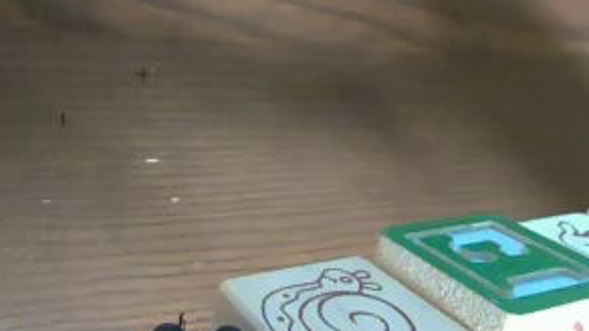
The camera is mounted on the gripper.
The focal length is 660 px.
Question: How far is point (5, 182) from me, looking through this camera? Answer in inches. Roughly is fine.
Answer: approx. 9 in

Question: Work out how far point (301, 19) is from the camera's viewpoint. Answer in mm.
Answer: approx. 305 mm

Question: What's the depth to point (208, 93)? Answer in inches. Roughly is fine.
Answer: approx. 11 in

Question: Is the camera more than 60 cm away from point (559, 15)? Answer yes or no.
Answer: no

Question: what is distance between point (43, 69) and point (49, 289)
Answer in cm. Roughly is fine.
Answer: approx. 8 cm

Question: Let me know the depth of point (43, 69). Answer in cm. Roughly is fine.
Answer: approx. 24 cm

